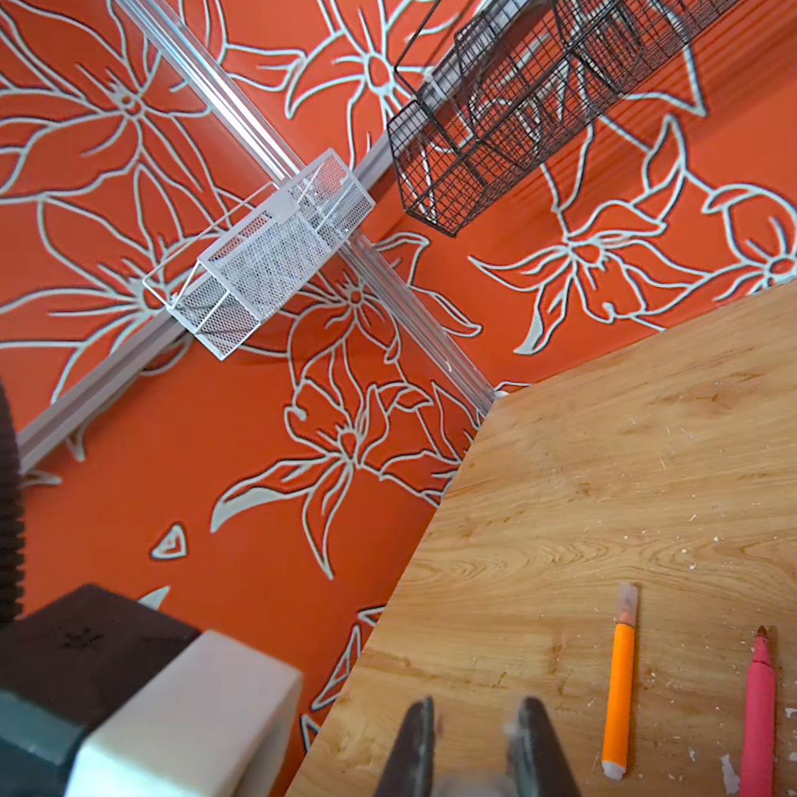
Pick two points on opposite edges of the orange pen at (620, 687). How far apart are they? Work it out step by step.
Physical size ≈ 13.5 cm
Edge pixels: (613, 779), (629, 583)
Size in the image = √((629 − 613)² + (779 − 583)²) = 197 px
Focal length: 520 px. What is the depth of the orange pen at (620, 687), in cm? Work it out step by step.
Distance from the camera = focal length × physical size / size in the image = 520 × 13.5 / 197 = 35.6 cm
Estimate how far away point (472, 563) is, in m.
0.630
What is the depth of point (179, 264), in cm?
67.6
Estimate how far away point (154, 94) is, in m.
0.704
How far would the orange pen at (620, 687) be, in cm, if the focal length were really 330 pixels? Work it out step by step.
Distance from the camera = focal length × physical size / size in the image = 330 × 13.5 / 197 = 22.6 cm
